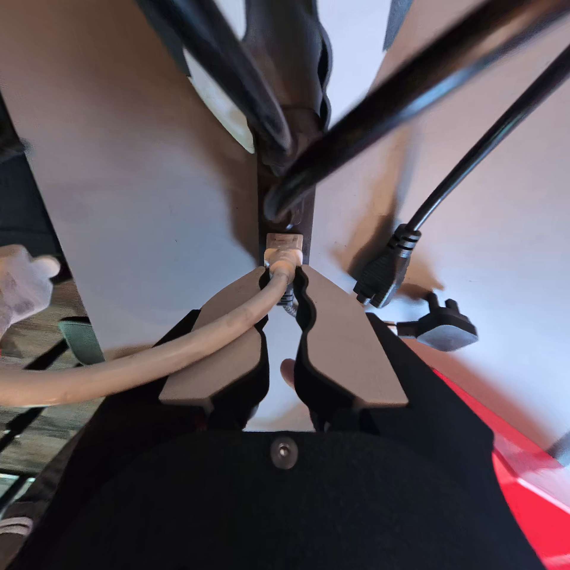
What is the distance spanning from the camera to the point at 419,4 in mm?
128

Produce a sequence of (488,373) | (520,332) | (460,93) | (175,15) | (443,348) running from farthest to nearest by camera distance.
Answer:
(488,373)
(520,332)
(443,348)
(460,93)
(175,15)

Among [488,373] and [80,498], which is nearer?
[80,498]

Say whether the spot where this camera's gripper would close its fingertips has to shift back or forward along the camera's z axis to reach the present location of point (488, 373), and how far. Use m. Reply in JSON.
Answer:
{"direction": "forward", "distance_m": 0.109}

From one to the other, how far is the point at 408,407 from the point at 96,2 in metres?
0.249

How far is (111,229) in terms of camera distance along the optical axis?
0.205 m

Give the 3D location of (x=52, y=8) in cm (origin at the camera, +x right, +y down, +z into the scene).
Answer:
(-13.5, -16.0, 13.9)

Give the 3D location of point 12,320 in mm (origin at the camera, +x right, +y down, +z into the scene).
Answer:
(-105, 14, 92)

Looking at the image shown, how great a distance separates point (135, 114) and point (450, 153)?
21.3cm

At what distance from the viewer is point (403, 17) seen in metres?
0.088

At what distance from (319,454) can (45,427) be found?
281.5 centimetres

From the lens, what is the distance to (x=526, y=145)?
0.154 meters

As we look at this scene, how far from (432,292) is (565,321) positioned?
126 mm

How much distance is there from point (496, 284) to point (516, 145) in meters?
0.106

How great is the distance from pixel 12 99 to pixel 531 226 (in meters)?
0.378

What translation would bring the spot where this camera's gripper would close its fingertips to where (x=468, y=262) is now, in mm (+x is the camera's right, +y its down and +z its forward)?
(151, -10, 52)

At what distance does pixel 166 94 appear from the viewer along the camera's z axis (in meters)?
0.155

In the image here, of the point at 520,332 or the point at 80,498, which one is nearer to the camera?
the point at 80,498

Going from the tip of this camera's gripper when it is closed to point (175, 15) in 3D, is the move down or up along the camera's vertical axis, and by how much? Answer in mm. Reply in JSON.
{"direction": "up", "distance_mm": 33}

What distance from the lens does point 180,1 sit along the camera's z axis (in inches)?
1.41

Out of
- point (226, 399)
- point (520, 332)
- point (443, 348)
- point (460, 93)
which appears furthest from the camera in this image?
point (520, 332)

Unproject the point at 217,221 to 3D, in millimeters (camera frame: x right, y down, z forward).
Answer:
(-55, -52, 195)

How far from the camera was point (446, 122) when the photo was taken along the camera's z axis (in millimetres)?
152

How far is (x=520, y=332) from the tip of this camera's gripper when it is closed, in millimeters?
243

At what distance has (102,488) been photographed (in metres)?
0.046

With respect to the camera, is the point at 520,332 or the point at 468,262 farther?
the point at 520,332

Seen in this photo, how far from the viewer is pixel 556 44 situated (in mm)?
132
